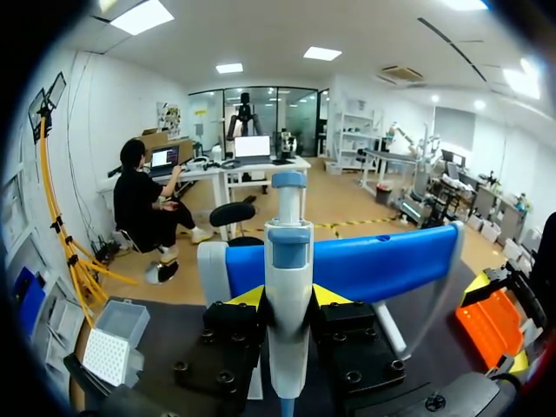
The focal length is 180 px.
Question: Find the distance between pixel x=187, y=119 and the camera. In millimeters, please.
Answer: 4286 mm

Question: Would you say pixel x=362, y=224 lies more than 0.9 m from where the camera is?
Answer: yes

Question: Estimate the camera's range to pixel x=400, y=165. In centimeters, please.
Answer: 445.5 cm

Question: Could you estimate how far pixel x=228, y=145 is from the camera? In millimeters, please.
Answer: 4853 mm

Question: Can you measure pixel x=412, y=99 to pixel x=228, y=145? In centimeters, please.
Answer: 565.1 cm

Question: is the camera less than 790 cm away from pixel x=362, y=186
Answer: yes

